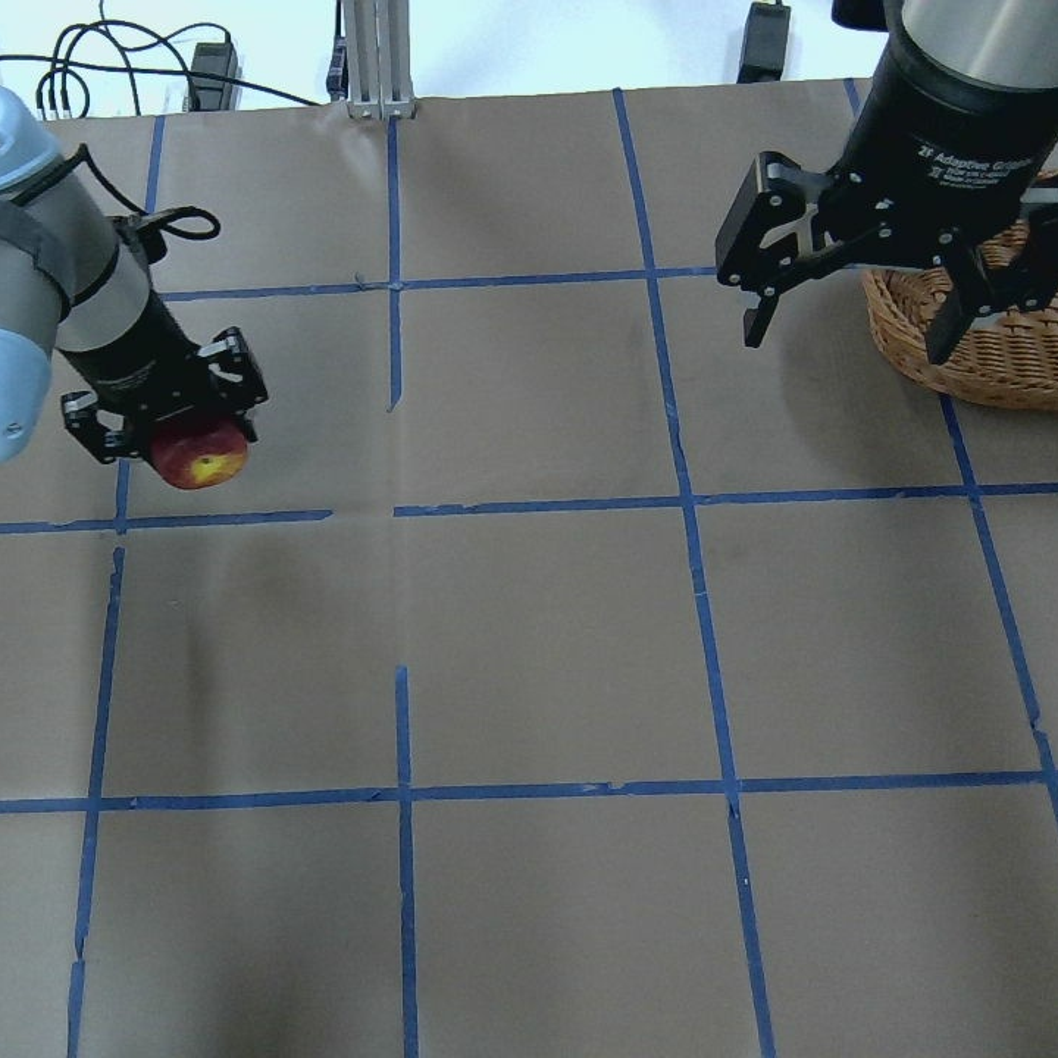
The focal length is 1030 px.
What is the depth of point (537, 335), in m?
0.95
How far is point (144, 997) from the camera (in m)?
0.74
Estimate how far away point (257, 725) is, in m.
0.81
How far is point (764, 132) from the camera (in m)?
1.04
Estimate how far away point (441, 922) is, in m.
0.74
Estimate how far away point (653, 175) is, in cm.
102.3
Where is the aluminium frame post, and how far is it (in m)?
(379, 33), 0.971 m
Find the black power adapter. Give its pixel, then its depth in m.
(766, 40), 1.155 m
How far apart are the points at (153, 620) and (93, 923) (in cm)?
23.7
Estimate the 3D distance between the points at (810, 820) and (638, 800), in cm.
12.6
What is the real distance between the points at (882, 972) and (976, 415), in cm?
47.5
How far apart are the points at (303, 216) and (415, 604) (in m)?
0.43
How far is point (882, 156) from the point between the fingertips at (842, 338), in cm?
13.4
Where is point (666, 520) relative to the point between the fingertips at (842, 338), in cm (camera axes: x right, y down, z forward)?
0.2, 9.2, 33.2
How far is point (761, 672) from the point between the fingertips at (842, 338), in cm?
35.4
